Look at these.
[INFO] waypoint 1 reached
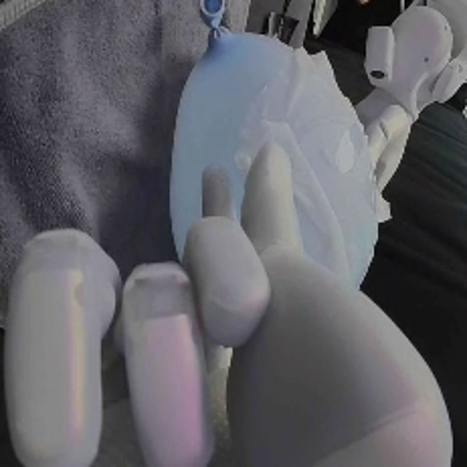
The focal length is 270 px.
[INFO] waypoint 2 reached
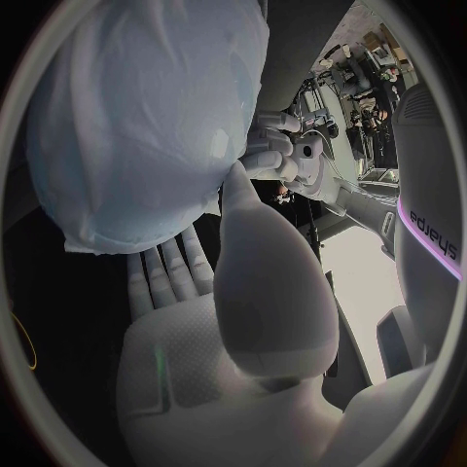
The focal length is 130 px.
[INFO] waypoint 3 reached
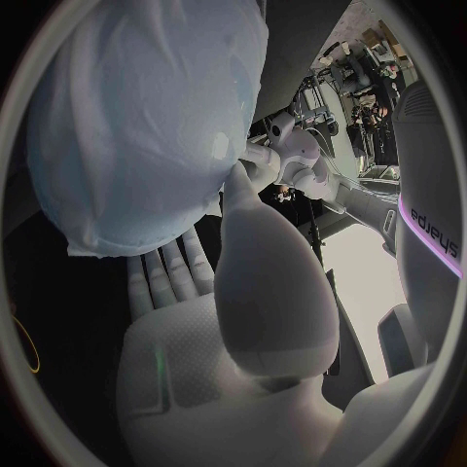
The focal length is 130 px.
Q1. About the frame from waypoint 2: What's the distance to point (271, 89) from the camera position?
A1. 11.5 inches from the camera.

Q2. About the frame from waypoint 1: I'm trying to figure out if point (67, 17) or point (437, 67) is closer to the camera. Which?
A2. Point (67, 17) is in front.

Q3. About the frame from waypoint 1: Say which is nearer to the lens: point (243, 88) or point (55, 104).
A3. The closer one is point (55, 104).

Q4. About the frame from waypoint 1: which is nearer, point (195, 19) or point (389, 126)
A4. Should be point (195, 19).

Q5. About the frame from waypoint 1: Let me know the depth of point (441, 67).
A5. About 9.7 inches.

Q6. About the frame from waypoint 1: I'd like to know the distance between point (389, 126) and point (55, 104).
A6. Roughly 12.6 inches in a straight line.

